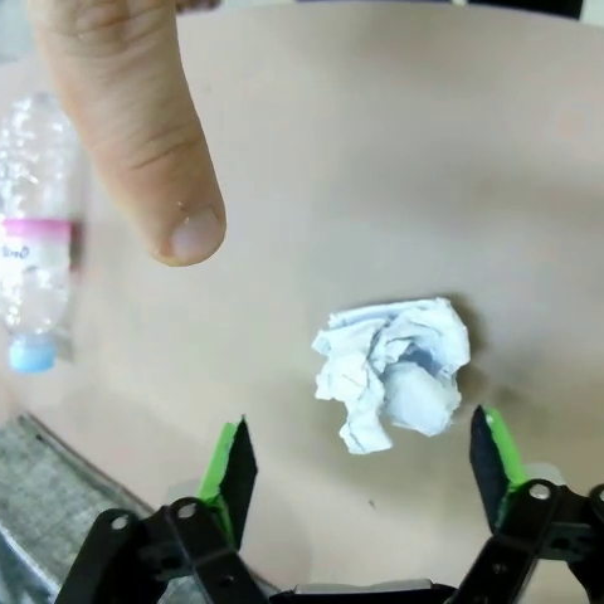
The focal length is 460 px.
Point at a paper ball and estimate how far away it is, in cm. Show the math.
Location: (390, 371)
Edges: (317, 388), (467, 362)
Span in pixels = √((467 - 317)² + (388 - 362)²) = 152 px
True span ≈ 5.4 cm
Distance from the camera = focal length · true span / span in pixels = 460 · 5.4 / 152 = 16.3 cm
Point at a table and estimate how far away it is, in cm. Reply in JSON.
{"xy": [603, 189], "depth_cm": 13.7}
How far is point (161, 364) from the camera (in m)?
0.22
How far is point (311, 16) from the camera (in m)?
0.17
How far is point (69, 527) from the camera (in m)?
0.20
